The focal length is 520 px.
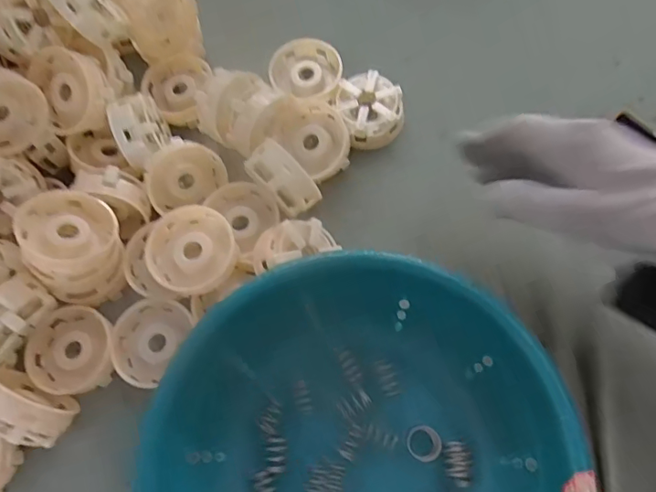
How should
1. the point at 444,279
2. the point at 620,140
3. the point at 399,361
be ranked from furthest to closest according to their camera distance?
the point at 399,361 → the point at 444,279 → the point at 620,140

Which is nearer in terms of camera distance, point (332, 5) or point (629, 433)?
point (629, 433)

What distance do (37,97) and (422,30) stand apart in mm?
373

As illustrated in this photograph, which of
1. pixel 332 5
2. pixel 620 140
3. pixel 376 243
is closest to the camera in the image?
pixel 620 140

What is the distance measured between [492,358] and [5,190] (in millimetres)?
398

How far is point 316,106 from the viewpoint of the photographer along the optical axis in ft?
1.53

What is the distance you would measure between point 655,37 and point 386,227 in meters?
0.33

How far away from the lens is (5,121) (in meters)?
0.42

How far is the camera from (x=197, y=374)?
0.36 m

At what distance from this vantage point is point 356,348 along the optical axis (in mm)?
398

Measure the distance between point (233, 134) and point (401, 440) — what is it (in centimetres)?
28.4

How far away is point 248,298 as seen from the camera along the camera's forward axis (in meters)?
0.36

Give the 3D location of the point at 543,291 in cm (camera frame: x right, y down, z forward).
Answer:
(17.2, 3.6, 41.6)

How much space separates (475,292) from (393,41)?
0.32 metres

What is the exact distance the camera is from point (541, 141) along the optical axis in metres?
0.32

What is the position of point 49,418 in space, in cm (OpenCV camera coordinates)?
(-19.9, 12.3, 37.1)

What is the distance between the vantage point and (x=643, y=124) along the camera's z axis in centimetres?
47.5

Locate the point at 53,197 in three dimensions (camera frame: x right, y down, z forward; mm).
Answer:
(-215, -38, 408)

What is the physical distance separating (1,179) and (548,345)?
0.46m

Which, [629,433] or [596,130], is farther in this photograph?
[629,433]

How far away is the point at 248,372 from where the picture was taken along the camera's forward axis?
1.302 ft

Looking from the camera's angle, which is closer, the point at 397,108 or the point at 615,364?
the point at 615,364

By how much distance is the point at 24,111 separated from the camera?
1.381 ft
